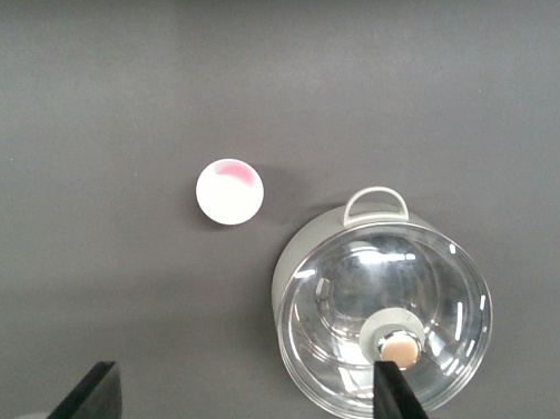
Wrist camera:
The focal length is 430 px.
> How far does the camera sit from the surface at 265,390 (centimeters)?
It's 62.9 centimeters away.
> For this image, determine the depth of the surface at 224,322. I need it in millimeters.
It's 609 millimeters away.
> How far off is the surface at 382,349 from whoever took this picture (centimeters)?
42.6 centimeters.
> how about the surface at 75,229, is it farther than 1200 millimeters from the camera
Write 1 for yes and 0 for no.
0
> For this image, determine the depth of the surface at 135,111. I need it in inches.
Depth: 22.0 inches.
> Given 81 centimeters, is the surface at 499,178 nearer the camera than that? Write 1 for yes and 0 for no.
1
